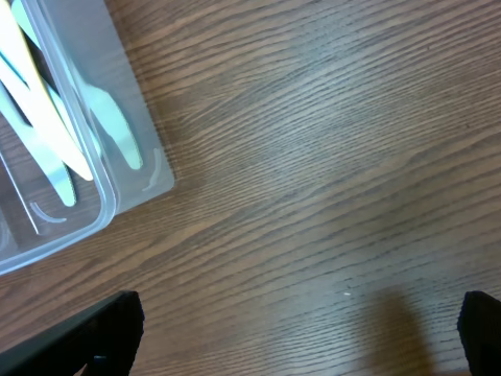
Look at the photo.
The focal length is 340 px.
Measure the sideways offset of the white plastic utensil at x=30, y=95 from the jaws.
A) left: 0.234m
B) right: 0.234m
A) left: 0.234m
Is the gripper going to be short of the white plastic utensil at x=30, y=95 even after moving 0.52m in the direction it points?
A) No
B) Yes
A) No
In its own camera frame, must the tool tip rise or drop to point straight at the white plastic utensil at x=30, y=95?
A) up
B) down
A) up
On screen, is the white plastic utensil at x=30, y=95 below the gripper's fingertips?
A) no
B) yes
A) no
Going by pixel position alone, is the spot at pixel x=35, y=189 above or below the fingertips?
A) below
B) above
B) above
